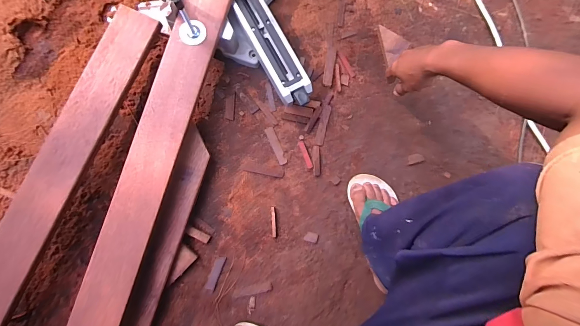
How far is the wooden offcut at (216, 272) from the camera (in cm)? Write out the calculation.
Edge pixels: (222, 256), (208, 290)
Actual span ~ 7.9 cm
Apparent span = sqrt((222 - 208)**2 + (290 - 256)**2) = 37 px
Focal length ~ 310 px
Distance from the camera = focal length * actual span / apparent span = 310 * 7.9 / 37 = 66.2 cm
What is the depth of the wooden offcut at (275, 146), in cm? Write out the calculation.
Edge pixels: (268, 127), (284, 164)
Actual span ~ 9.3 cm
Apparent span = sqrt((284 - 268)**2 + (164 - 127)**2) = 40 px
Distance from the camera = focal length * actual span / apparent span = 310 * 9.3 / 40 = 72.1 cm
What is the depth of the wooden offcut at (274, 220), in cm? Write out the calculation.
Edge pixels: (273, 206), (274, 238)
Actual span ~ 7.0 cm
Apparent span = sqrt((274 - 273)**2 + (238 - 206)**2) = 32 px
Distance from the camera = focal length * actual span / apparent span = 310 * 7.0 / 32 = 67.8 cm
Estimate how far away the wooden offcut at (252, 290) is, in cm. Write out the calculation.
Edge pixels: (232, 295), (272, 286)
Actual span ~ 9.0 cm
Apparent span = sqrt((272 - 232)**2 + (295 - 286)**2) = 41 px
Distance from the camera = focal length * actual span / apparent span = 310 * 9.0 / 41 = 68.0 cm
